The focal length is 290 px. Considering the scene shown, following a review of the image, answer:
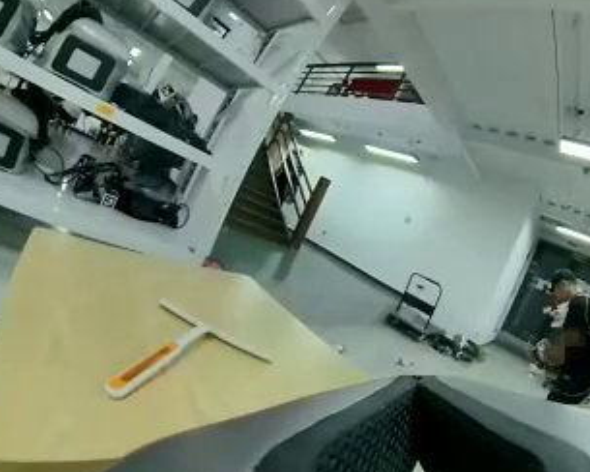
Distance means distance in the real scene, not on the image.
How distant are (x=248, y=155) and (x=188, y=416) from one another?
116.5cm

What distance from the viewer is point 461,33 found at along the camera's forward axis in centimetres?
186.0

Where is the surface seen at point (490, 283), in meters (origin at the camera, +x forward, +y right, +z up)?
(3.501, 2.726, -0.716)

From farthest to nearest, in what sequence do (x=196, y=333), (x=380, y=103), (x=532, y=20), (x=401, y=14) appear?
(x=380, y=103)
(x=401, y=14)
(x=532, y=20)
(x=196, y=333)

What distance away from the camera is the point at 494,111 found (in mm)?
2496

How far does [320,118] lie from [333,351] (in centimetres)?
587.9

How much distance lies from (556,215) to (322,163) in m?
4.684

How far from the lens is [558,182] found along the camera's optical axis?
2.836 m

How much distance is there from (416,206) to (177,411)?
15.739 feet

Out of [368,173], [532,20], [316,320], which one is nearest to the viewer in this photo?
[532,20]

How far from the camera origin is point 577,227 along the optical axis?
10.184 feet

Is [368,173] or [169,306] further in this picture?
[368,173]

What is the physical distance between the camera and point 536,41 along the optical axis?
1.389 metres

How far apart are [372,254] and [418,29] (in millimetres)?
3598

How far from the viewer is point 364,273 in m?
4.973

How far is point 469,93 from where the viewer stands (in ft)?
8.288

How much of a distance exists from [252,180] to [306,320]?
2.865 metres

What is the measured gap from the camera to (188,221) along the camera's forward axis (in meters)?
1.692

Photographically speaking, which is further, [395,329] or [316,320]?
[395,329]

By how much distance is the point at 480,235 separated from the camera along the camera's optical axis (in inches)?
146.79

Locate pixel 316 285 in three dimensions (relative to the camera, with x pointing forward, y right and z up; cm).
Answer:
(409.5, 27.6, -68.1)

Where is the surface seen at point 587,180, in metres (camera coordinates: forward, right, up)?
(2.331, 3.454, 0.713)

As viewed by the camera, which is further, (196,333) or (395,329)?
(395,329)
